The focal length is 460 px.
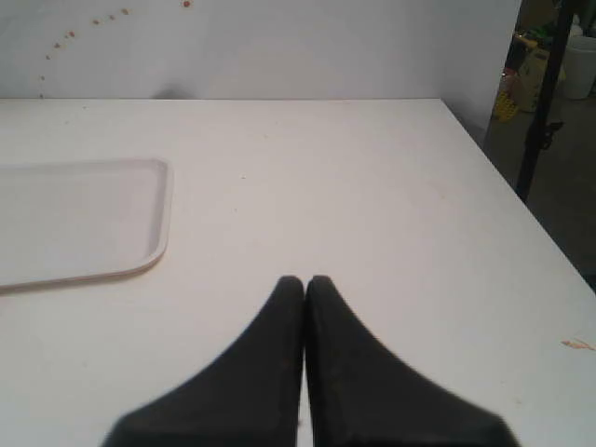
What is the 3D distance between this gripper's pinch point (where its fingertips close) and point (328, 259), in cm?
28.8

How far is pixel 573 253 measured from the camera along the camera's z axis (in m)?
1.656

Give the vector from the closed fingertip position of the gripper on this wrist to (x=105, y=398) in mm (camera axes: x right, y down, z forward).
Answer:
(-123, 89, 174)

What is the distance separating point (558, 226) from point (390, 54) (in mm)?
1443

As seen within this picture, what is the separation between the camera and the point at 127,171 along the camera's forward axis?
52.4cm

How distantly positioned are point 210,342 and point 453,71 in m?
0.554

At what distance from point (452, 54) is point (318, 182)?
32.5 cm

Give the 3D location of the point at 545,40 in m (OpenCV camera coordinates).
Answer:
(1.763, -1.167, 3.300)

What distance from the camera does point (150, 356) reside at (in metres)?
0.321

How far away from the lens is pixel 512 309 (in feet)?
1.187

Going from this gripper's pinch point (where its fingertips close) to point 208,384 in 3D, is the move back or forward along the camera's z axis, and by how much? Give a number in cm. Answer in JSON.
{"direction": "back", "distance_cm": 5.3}

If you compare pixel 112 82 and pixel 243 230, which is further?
pixel 112 82

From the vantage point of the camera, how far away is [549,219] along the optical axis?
1.830 metres

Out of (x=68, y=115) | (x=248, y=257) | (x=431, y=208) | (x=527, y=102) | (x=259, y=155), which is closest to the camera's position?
(x=248, y=257)

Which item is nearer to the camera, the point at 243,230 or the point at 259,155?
the point at 243,230

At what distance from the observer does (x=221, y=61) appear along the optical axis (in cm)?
68.5

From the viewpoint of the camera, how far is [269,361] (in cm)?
7.5

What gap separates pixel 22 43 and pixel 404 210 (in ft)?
1.892

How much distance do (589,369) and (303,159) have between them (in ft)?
1.154

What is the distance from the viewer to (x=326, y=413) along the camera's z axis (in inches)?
2.49

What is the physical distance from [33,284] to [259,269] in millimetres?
182

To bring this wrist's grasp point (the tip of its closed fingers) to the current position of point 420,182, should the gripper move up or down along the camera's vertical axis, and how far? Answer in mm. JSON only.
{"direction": "up", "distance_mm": 58}

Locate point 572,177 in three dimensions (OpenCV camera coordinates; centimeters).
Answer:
(125.1, -12.3, 211.2)

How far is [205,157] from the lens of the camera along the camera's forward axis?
1.836 ft

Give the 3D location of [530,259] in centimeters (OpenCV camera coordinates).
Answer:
(20.7, 4.9, 41.2)

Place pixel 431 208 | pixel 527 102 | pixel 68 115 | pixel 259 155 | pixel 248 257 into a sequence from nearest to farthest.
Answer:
pixel 248 257 < pixel 431 208 < pixel 259 155 < pixel 68 115 < pixel 527 102

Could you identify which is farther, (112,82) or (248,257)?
(112,82)
